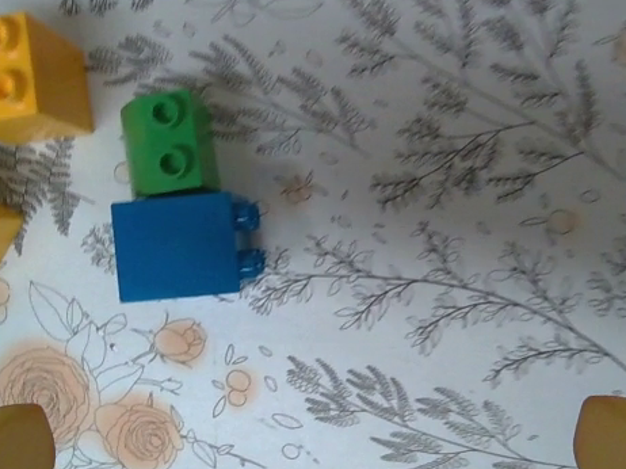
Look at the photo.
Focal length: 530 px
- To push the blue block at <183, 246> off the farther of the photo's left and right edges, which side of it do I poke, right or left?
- Left
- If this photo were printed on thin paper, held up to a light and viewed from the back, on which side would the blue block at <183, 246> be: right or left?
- Right
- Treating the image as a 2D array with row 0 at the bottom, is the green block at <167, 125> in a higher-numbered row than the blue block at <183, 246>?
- Yes
